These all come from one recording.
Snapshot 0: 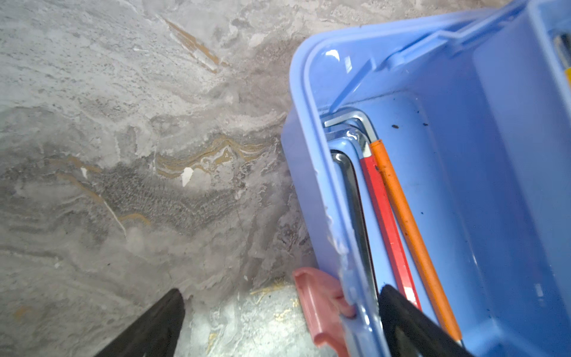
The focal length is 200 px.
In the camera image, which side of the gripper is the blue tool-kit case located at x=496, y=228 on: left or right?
Right
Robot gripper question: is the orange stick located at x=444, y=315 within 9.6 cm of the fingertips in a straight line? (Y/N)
N
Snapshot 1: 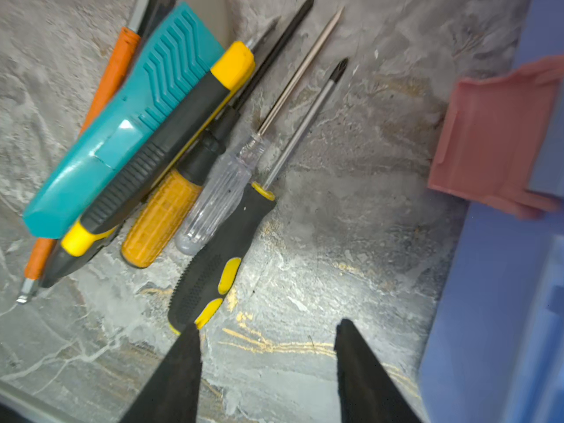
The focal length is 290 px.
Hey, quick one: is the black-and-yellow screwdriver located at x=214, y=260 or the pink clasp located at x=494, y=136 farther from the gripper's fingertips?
The pink clasp
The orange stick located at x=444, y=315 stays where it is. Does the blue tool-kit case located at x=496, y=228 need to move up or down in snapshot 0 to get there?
Down
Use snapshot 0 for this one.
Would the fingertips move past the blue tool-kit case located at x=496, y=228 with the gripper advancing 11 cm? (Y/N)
Y
